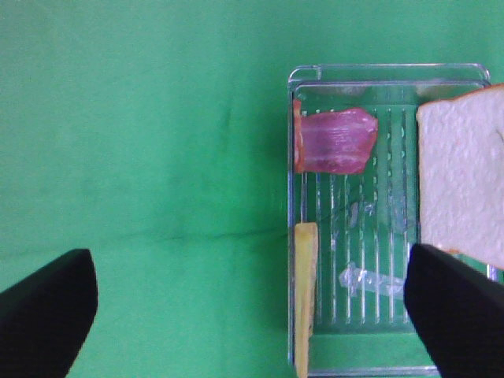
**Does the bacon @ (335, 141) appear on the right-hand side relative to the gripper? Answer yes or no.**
yes

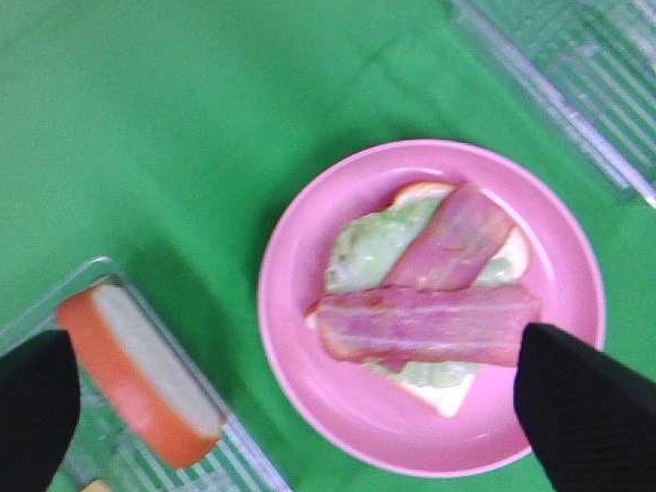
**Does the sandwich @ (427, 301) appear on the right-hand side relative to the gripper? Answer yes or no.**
yes

